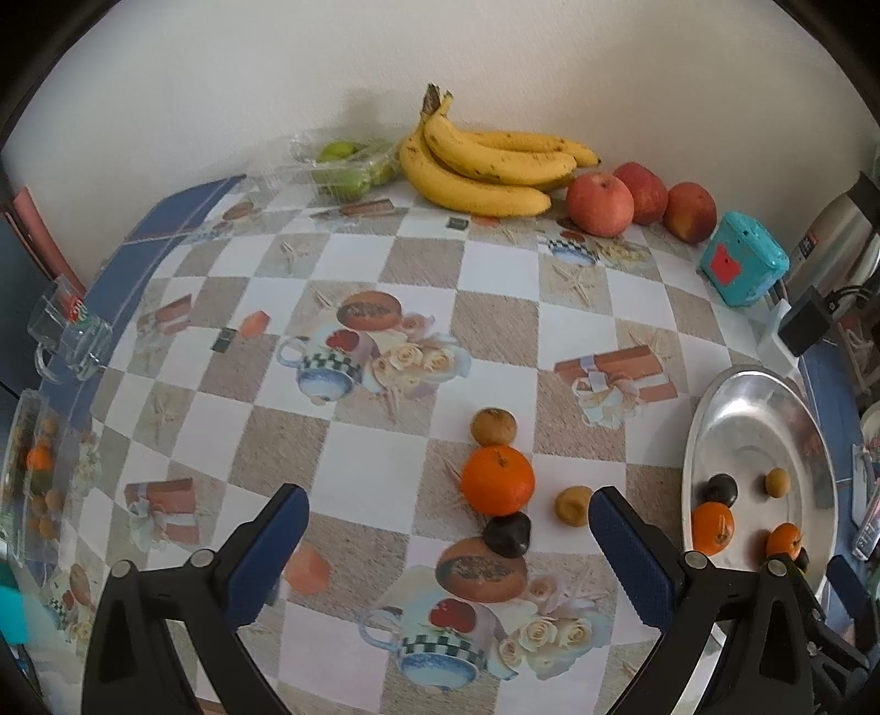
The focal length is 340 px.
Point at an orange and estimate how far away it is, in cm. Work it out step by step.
Pixel: (496, 485)
Edges: (467, 461), (528, 501)
Size in pixels = sqrt((528 - 467)^2 + (501 - 461)^2) = 73 px
Real size: about 3.9 cm
Distance from the camera = focal length * real size / size in pixels = 340 * 3.9 / 73 = 18.2 cm
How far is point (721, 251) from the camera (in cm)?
25.1
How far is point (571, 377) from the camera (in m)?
0.230
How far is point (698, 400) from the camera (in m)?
0.219
